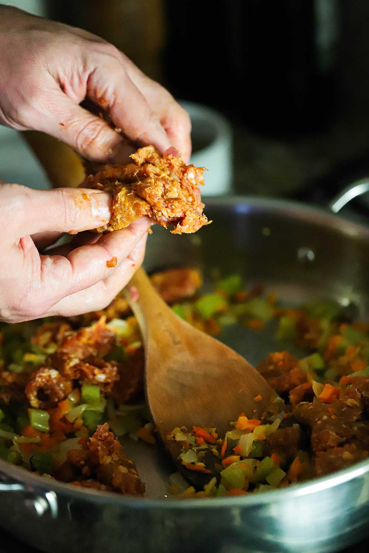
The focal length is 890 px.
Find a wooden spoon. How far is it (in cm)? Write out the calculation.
Position in the image: (176, 344)
Edge pixels: (32, 134), (227, 428)
Apparent span = √((227 − 32)² + (428 − 134)²) = 353 px
Physical span ≈ 20.0 cm
Distance = focal length × physical span / apparent span = 890 × 20.0 / 353 = 50.4 cm
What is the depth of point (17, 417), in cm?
50.2
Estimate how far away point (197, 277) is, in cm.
60.8
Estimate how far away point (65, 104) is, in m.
0.469
